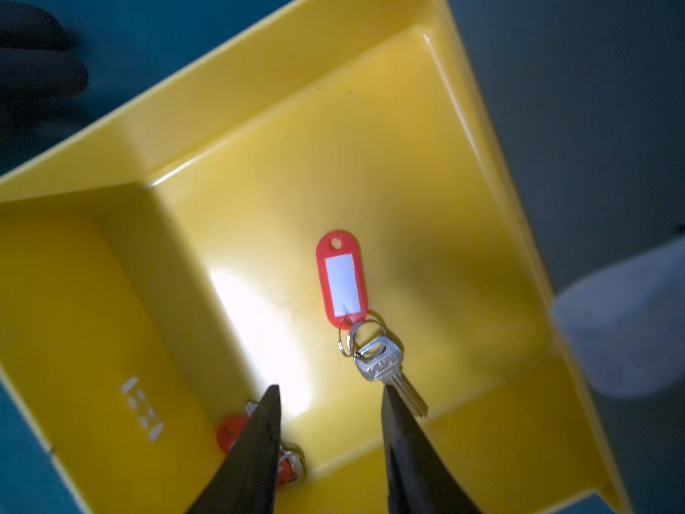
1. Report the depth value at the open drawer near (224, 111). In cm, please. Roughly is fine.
12 cm
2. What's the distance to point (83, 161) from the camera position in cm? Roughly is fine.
9 cm
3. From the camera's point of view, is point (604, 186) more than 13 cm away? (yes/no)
yes
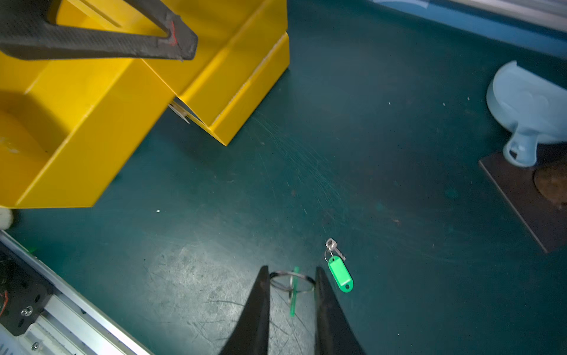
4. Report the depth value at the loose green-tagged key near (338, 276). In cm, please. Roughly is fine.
30 cm
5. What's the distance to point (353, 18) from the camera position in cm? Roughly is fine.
43 cm
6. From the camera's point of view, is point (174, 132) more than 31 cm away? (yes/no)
yes
